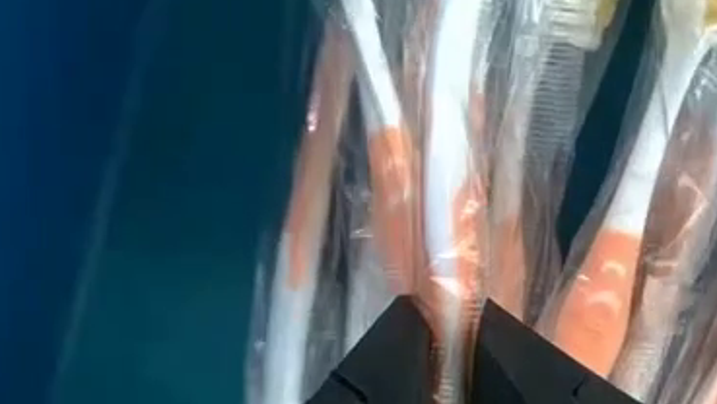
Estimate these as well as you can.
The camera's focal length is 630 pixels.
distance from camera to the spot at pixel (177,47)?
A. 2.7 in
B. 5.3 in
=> B.
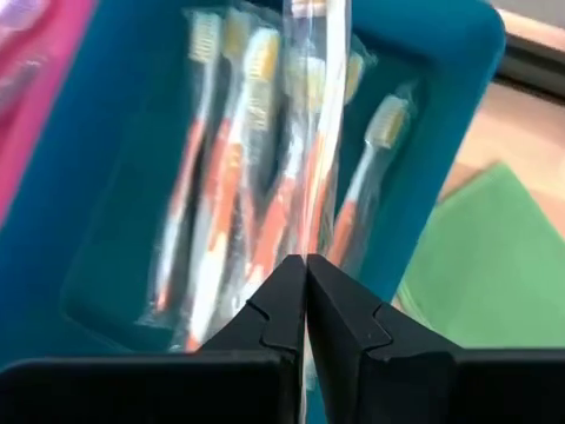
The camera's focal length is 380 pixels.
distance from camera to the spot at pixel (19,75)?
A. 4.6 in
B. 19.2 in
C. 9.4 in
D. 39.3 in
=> C.
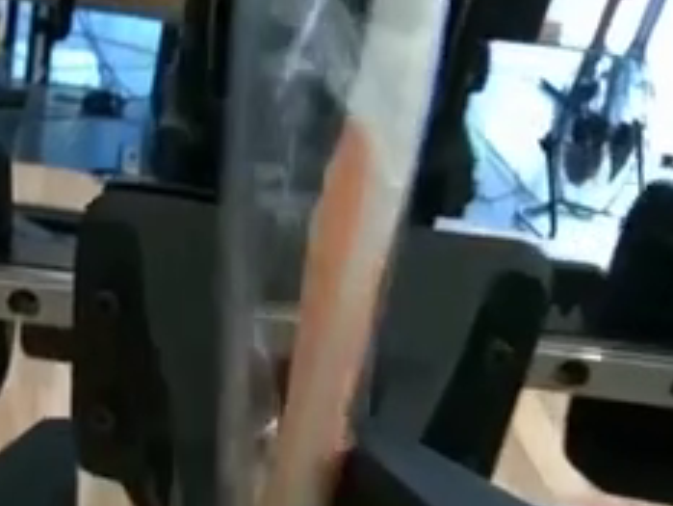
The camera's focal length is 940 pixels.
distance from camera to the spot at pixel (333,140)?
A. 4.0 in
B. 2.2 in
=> A.
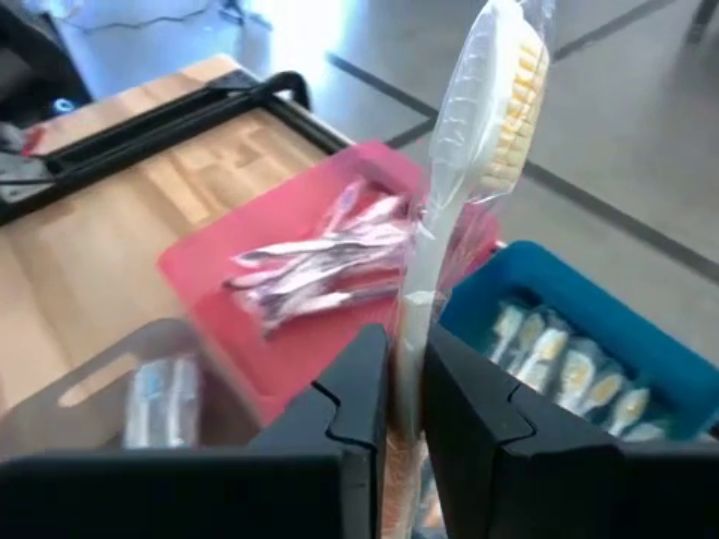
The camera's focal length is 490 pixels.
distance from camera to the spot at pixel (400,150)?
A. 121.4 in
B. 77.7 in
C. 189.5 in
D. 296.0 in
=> B.
